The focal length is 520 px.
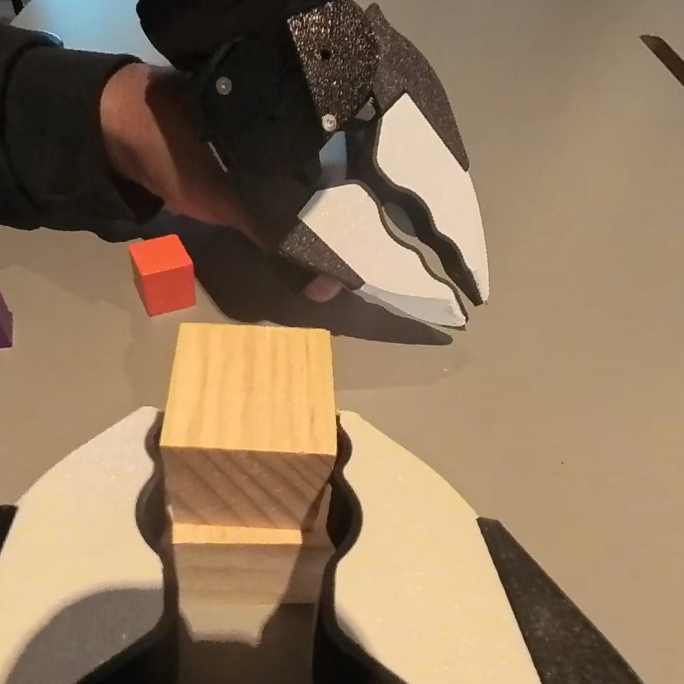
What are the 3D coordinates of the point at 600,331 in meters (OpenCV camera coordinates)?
(0.126, 0.001, 0.298)

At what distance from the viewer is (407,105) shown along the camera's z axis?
0.24 metres

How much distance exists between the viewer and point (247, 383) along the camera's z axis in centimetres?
12.0

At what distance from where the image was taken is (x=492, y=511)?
0.689 feet

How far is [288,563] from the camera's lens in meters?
0.14

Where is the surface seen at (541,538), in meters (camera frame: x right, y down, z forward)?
(0.075, 0.077, 0.205)

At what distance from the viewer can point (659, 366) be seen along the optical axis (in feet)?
0.94

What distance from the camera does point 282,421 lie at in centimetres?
11.4

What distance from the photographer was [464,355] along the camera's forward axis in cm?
27.1

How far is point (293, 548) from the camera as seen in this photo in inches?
5.27

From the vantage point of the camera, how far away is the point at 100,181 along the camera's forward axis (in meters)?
0.27

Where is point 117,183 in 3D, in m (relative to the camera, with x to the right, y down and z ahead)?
(-0.122, -0.082, 0.285)
